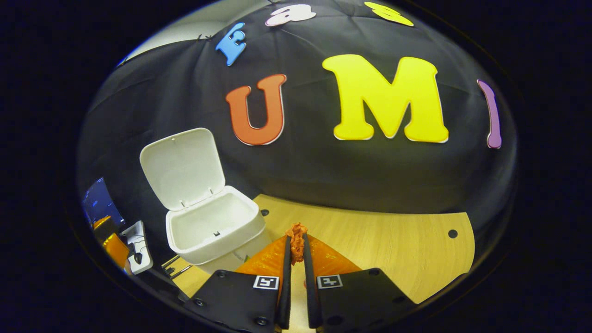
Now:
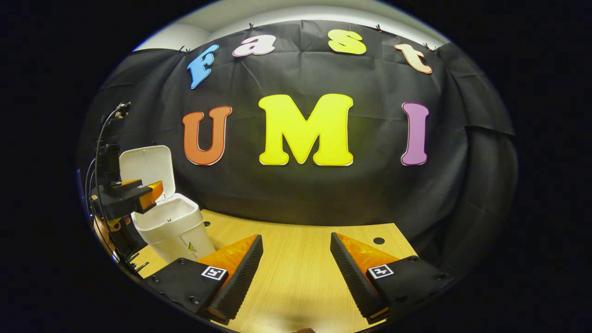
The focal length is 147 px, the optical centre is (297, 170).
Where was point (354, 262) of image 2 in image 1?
on the gripper
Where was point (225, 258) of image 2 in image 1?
on the gripper
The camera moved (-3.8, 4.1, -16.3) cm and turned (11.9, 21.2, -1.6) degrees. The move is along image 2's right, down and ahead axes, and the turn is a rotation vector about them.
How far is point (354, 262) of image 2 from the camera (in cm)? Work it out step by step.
Same point in image 1: it moves with the camera, so can't triangulate
Estimated depth ≈ 8.2 cm
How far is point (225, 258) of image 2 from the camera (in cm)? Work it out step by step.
Same point in image 1: it moves with the camera, so can't triangulate
Estimated depth ≈ 8.4 cm
